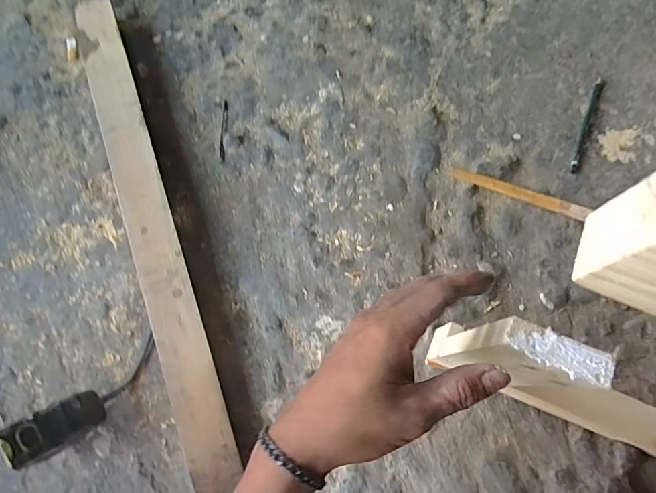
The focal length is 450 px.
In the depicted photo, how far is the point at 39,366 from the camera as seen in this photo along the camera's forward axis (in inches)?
18.67

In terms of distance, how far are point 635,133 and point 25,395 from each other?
2.559 ft

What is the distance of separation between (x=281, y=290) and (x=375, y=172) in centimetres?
18.5

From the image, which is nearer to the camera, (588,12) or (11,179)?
(11,179)

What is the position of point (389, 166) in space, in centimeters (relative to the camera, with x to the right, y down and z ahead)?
(7.6, -9.9, 55.5)

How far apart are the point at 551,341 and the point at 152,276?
38.1 cm

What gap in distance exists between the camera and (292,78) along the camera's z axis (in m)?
0.589

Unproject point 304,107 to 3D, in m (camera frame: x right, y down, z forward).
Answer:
(-0.030, -0.179, 0.577)

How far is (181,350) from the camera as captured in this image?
454 mm

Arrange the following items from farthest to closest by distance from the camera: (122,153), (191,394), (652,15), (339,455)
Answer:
1. (652,15)
2. (122,153)
3. (191,394)
4. (339,455)

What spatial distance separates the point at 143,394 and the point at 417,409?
32.9cm

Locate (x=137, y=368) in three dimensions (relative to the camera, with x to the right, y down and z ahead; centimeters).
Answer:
(-20.2, 12.9, 47.4)

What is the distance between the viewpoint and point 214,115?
1.882ft

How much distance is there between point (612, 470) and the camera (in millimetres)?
444

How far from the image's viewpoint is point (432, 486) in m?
0.448

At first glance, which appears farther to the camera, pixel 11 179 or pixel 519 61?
pixel 519 61

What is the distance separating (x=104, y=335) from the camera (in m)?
0.486

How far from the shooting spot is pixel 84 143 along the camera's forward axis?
0.559 m

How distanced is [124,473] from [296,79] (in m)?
0.492

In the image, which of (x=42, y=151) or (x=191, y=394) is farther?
(x=42, y=151)

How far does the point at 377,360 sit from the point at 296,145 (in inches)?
14.44

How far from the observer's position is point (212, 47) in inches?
23.82

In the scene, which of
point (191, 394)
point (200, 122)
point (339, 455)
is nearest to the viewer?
point (339, 455)
